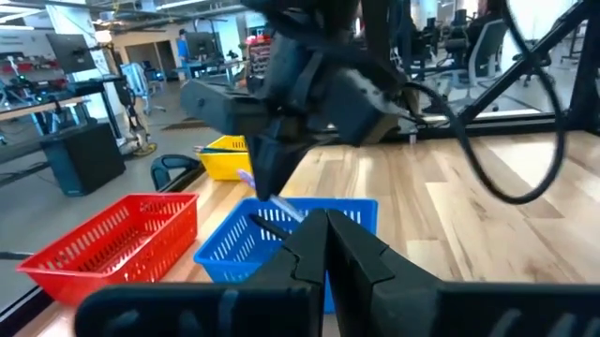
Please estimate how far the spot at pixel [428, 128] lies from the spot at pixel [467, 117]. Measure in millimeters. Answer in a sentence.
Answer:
The actual distance between the spot at pixel [428, 128] and the spot at pixel [467, 117] is close to 74 millimeters.
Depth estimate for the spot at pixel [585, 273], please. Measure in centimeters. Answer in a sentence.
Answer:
From where the picture was taken, the spot at pixel [585, 273] is about 26.2 centimeters away.
